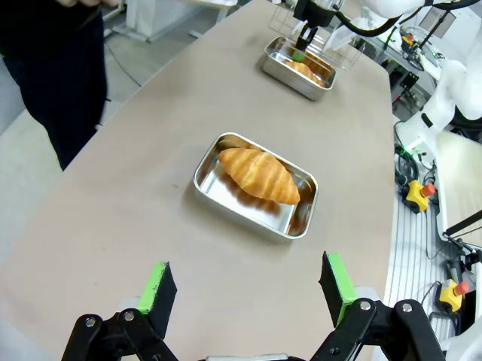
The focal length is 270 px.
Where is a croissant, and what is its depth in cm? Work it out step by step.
Position in the image: (260, 174)
Endpoints: (222, 165), (293, 182)
Apparent size = √((293 - 222)² + (182 - 165)²) = 73 px
True size ≈ 11.8 cm
Distance = focal length · true size / apparent size = 270 · 11.8 / 73 = 43.6 cm
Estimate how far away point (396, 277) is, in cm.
63.1
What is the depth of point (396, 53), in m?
1.553
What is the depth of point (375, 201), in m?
0.547
